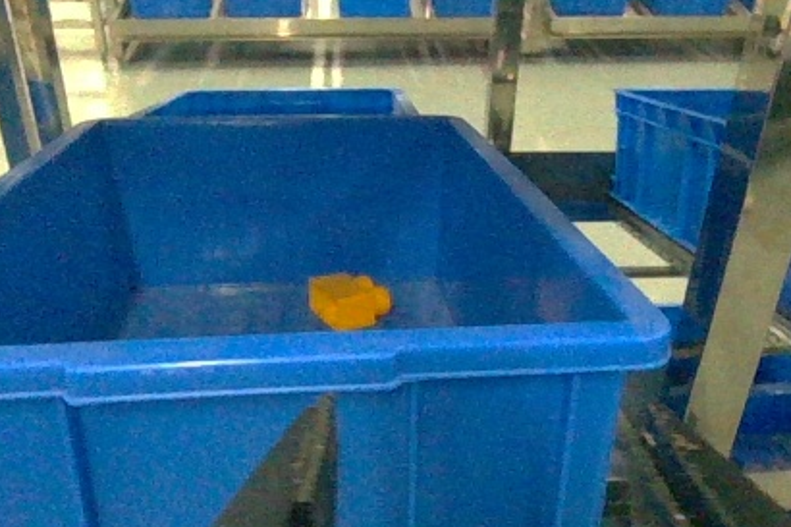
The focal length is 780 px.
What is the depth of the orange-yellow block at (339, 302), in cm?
71.4
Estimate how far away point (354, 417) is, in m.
0.308
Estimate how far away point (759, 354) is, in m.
0.460
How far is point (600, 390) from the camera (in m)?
0.319
